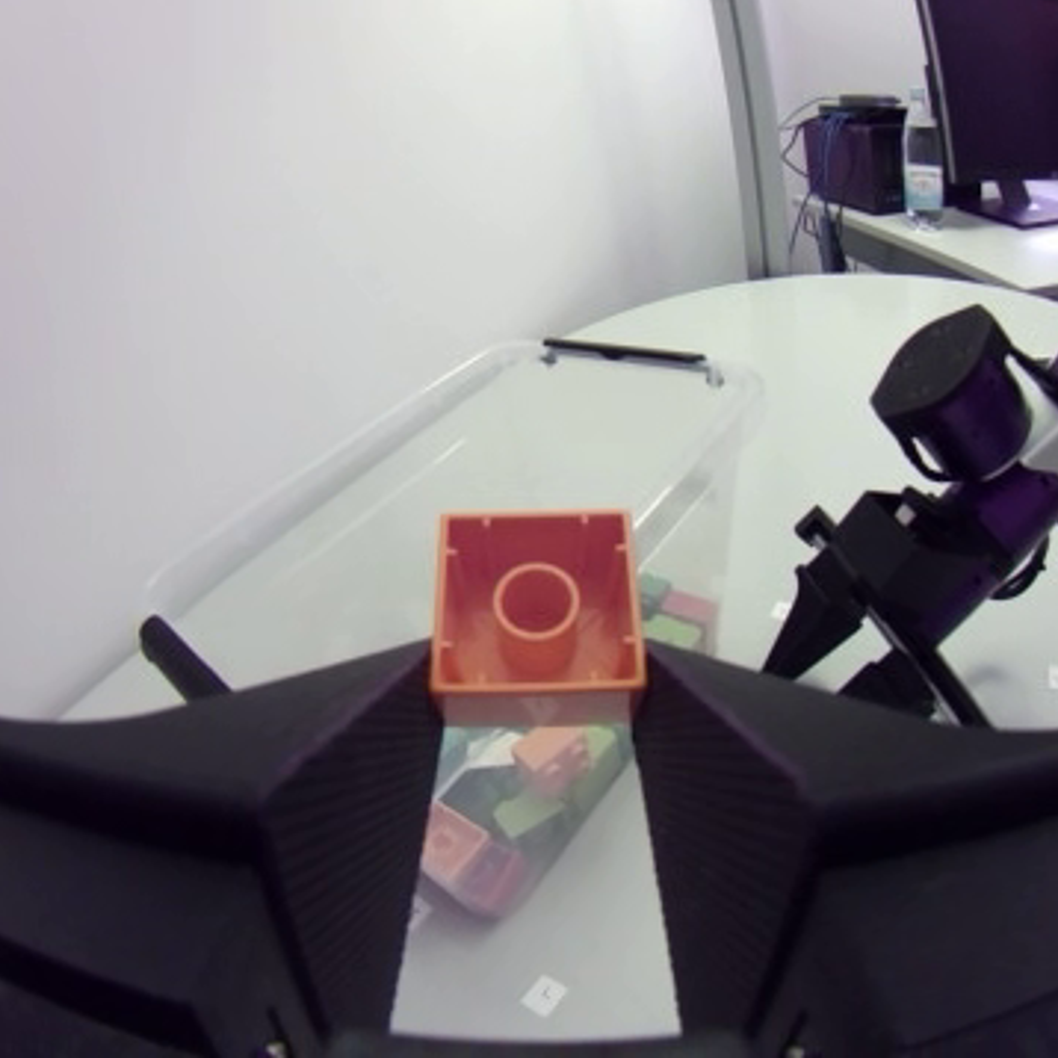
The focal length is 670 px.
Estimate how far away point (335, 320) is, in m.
0.651
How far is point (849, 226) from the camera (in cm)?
125.6
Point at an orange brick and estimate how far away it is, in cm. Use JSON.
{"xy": [539, 613], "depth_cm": 10.3}
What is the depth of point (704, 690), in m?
0.069
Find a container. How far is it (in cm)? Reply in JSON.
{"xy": [362, 483], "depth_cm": 35.8}
